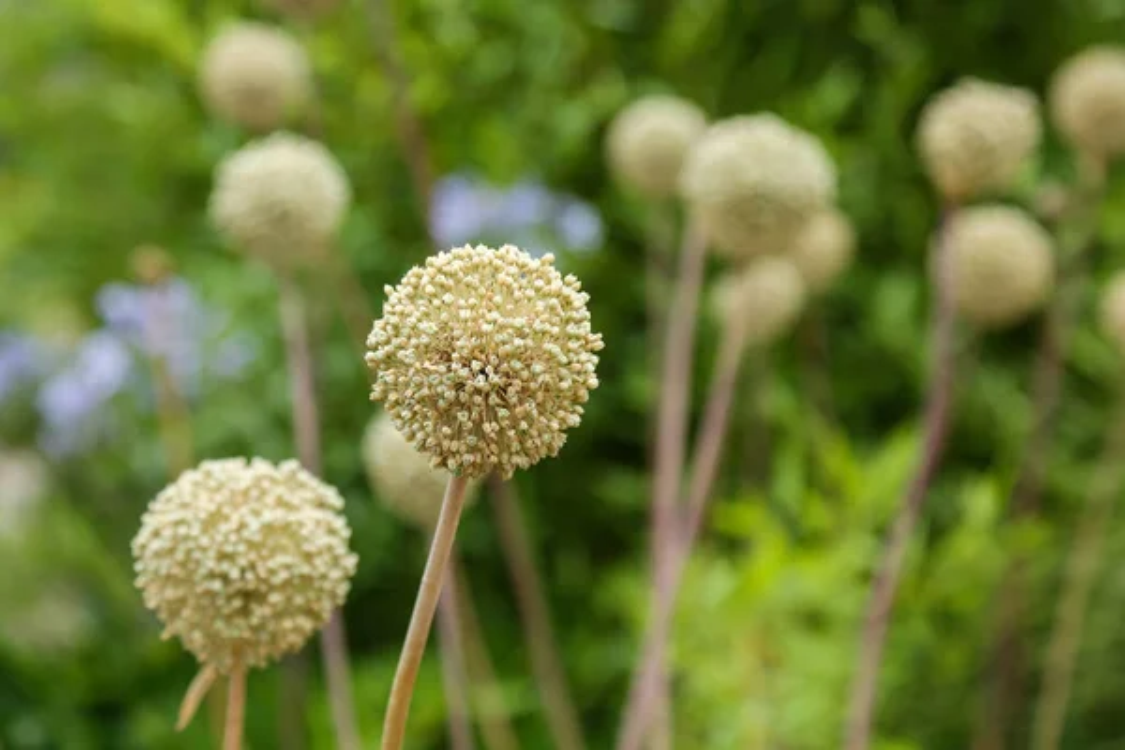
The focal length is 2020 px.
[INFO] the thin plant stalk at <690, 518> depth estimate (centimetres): 84.8
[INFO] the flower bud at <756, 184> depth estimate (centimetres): 84.8
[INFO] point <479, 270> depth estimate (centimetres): 53.0
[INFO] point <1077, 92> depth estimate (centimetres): 98.5
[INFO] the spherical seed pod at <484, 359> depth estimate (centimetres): 52.2
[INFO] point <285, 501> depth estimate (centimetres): 58.5
